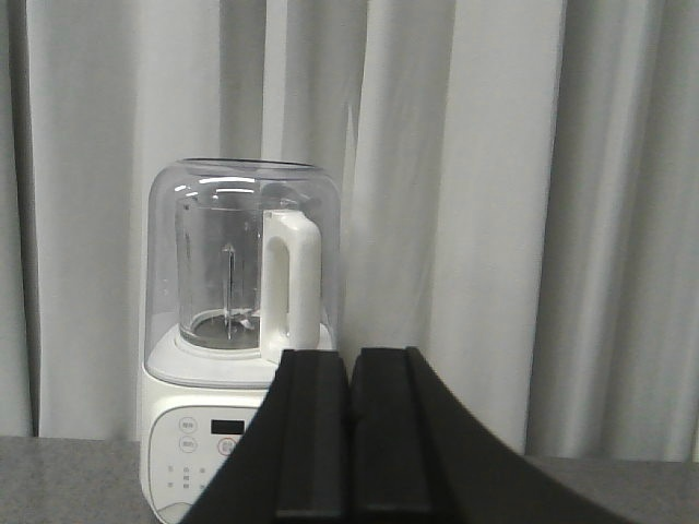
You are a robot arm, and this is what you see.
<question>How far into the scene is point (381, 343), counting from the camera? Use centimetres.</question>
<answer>Estimated at 69.5 centimetres.</answer>
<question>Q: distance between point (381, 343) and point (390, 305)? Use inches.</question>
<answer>About 2.0 inches, straight-line.</answer>
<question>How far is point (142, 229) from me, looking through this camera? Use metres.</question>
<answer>Its depth is about 0.675 metres.</answer>
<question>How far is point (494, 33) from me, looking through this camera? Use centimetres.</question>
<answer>It's about 64.1 centimetres away.</answer>
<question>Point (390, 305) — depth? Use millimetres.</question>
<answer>Around 687 millimetres.</answer>
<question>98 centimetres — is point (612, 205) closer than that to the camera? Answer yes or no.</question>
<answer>Yes</answer>
